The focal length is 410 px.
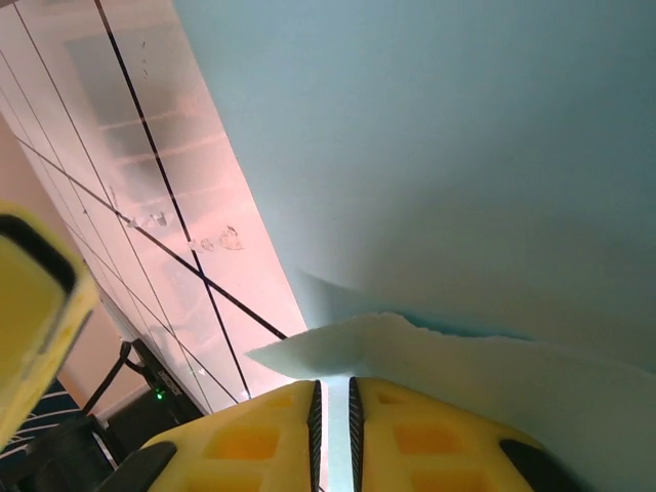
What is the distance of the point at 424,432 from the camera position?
0.070 metres

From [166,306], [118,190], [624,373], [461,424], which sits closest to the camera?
[624,373]

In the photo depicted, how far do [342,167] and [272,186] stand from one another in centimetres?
2.3

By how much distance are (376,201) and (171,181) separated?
0.088 meters

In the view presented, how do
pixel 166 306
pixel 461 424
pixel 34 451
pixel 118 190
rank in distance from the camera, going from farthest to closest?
1. pixel 34 451
2. pixel 166 306
3. pixel 118 190
4. pixel 461 424

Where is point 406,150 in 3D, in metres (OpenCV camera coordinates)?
(0.011, -0.014, 0.055)

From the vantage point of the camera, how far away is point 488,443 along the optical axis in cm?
6.2

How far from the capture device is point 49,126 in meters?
0.244

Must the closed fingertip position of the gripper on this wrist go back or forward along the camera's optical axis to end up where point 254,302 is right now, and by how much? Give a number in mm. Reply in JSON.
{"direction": "forward", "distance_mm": 34}

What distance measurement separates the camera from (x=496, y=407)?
2.65 inches

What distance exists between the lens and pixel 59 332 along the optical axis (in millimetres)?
67

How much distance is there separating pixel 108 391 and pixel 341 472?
0.384 meters

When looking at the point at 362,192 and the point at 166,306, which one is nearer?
the point at 362,192

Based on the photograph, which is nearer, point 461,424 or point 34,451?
point 461,424

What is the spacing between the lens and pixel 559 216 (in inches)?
1.72

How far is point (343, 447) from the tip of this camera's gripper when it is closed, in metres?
0.042

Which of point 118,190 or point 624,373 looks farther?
point 118,190

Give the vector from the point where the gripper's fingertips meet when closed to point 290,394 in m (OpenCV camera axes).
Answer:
(-0.009, -0.006, -0.013)

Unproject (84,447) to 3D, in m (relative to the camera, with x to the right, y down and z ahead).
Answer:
(-0.220, 0.178, 0.363)

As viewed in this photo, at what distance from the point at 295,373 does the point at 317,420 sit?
0.033 metres

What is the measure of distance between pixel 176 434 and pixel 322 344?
0.041 meters

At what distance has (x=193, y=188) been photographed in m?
0.118

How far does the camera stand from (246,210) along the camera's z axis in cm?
9.9

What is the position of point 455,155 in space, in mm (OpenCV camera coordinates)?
(16, -12, 49)

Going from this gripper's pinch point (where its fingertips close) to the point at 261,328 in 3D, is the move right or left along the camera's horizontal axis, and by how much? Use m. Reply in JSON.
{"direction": "left", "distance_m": 0.024}

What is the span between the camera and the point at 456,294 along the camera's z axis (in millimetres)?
61

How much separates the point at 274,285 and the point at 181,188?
0.045 m
